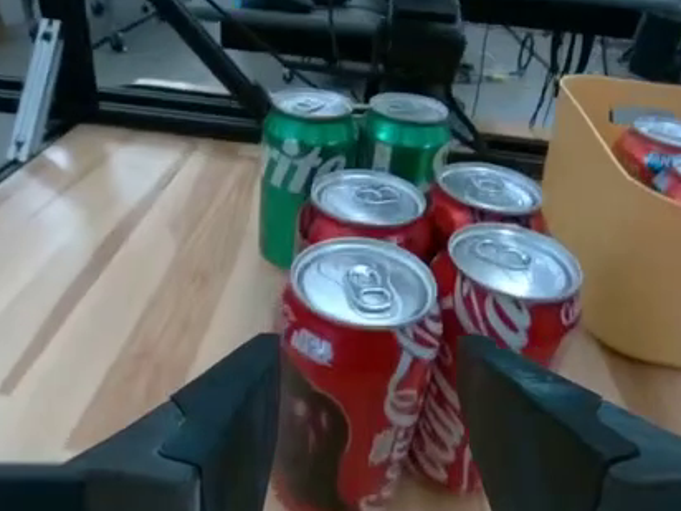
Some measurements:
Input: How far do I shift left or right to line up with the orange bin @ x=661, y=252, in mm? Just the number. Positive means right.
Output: +188
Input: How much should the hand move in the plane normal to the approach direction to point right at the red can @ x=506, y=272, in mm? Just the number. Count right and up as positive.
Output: +64, -21
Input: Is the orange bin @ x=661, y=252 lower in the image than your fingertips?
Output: no
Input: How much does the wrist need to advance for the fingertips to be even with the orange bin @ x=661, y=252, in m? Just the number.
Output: 0.197
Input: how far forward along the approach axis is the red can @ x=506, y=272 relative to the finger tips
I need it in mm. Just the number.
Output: 103
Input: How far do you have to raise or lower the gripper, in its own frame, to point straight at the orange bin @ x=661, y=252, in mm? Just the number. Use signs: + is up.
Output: -45
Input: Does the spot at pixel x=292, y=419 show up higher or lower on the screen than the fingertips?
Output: lower
